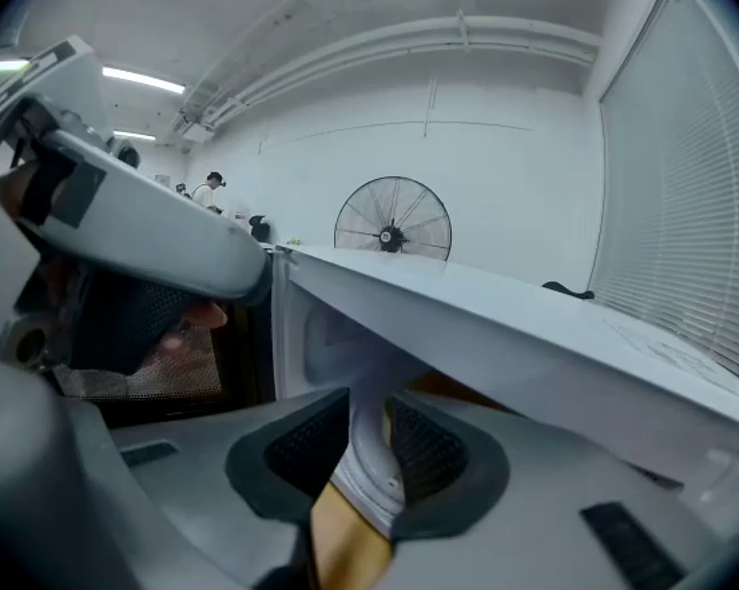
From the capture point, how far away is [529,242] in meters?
1.149

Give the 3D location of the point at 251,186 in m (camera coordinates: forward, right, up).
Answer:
(2.435, -1.693, 1.543)

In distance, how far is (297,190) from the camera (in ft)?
6.816

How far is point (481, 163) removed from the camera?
4.080 ft

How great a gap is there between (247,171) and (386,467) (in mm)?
3546

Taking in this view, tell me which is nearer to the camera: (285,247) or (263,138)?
(285,247)

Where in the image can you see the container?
(364,485)

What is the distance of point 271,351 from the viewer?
0.685 feet

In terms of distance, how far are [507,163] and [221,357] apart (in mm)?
1853

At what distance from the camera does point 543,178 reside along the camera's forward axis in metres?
1.038

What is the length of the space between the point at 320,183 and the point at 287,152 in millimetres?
763

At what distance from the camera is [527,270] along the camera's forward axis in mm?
1180

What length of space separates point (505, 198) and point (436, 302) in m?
1.632

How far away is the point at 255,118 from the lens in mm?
2284

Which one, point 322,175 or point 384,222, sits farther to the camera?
point 322,175

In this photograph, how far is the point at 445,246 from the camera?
1.228m

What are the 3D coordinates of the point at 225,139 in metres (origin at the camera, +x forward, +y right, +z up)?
(2.707, -2.726, 2.874)

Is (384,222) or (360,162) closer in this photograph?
(384,222)
